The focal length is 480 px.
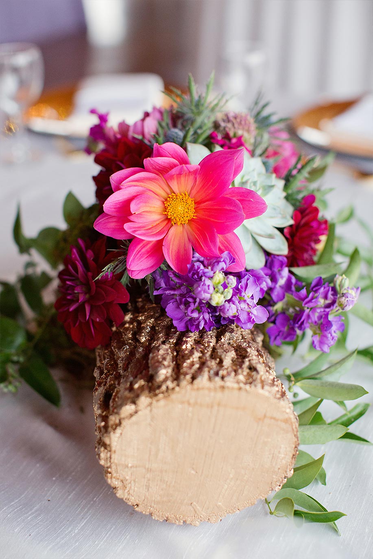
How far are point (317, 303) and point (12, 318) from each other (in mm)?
455

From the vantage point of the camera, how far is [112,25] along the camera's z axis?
3908mm

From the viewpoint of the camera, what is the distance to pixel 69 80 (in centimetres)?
262

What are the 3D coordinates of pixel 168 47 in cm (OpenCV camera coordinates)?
(-13, -169, 352)

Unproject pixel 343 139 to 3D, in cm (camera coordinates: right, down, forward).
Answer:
(33, -30, 102)

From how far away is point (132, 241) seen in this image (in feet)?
1.42

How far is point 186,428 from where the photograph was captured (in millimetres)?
402

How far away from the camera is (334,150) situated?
1014 millimetres

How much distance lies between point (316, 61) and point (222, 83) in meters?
1.52

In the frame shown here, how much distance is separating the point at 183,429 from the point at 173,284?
0.13m

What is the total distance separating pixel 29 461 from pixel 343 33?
247 centimetres

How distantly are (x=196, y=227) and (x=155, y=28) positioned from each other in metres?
4.06

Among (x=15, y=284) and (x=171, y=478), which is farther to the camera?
(x=15, y=284)

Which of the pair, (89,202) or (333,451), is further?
(89,202)

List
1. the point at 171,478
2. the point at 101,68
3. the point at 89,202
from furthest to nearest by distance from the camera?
the point at 101,68 → the point at 89,202 → the point at 171,478

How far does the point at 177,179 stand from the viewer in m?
0.43

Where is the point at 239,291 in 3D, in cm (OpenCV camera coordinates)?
(5, 1, 44)

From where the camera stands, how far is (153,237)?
43 centimetres

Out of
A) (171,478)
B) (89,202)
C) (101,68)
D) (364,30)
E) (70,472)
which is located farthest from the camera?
(101,68)

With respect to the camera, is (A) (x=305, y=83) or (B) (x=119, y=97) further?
(A) (x=305, y=83)

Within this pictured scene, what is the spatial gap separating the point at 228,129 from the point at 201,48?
8.12 ft

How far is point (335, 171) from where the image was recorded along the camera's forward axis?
107cm

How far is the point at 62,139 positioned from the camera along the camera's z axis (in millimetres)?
1153
